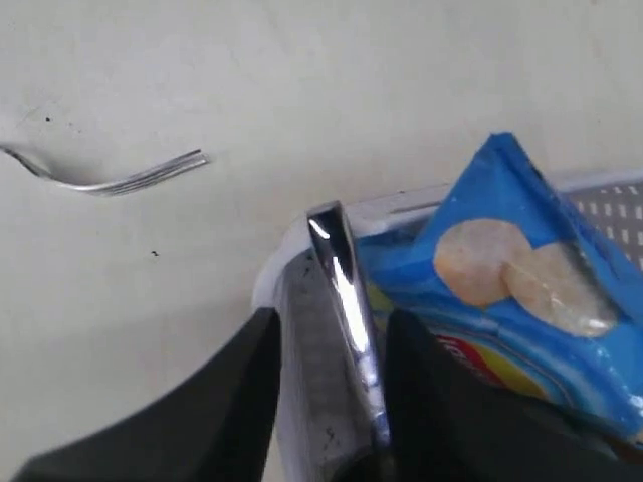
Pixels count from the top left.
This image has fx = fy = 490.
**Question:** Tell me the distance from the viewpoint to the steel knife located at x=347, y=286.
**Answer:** approximately 119 mm

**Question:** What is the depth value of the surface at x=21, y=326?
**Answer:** approximately 210 mm

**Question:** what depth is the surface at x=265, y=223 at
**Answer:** approximately 216 mm

